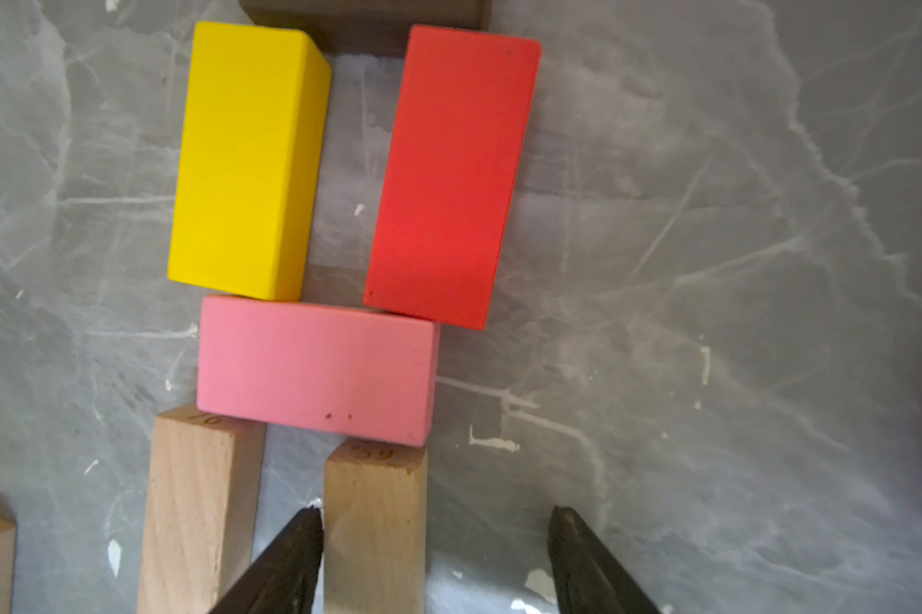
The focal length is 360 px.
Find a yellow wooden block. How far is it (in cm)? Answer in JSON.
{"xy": [261, 72], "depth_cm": 8.3}
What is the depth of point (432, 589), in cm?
10.1
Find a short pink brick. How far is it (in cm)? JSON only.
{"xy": [307, 366], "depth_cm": 8.7}
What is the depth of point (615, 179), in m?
0.088
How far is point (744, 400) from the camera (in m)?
0.087
